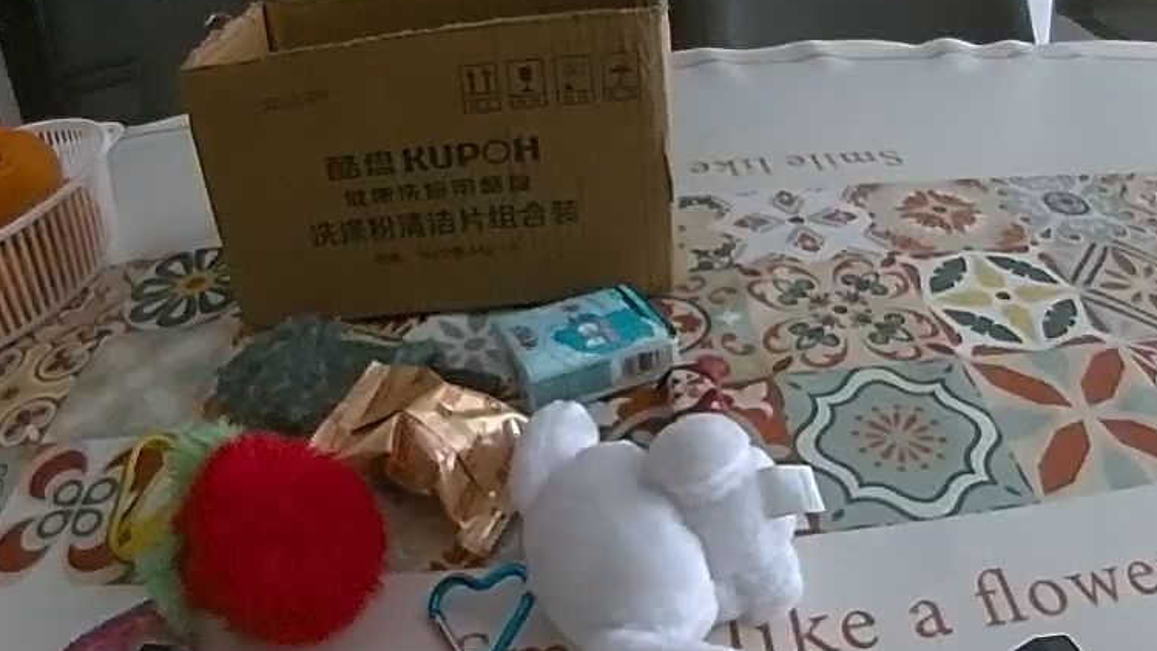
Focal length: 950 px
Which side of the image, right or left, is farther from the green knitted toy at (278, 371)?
right
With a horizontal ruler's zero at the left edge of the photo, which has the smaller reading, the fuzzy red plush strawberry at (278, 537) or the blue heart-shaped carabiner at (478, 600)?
the fuzzy red plush strawberry
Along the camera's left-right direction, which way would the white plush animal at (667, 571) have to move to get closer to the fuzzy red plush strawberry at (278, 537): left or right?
left
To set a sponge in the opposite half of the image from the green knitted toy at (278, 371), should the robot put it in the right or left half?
right
